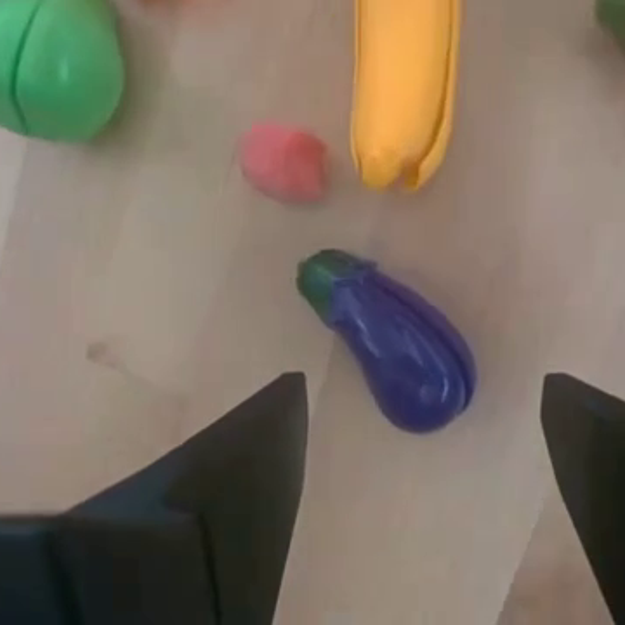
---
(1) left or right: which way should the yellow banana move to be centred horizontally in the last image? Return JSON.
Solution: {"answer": "left"}
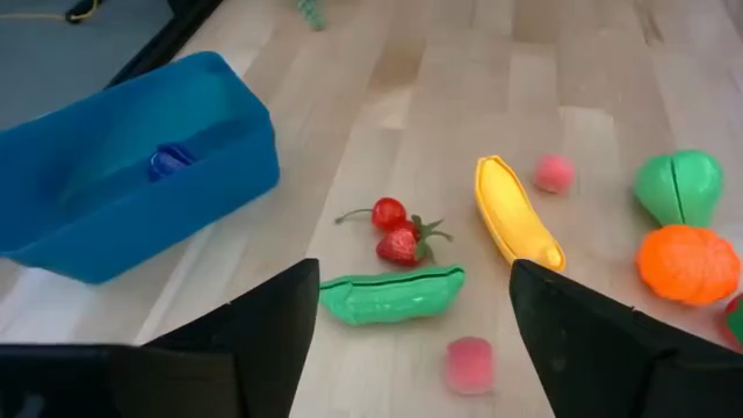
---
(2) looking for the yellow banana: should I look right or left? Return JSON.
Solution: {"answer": "right"}
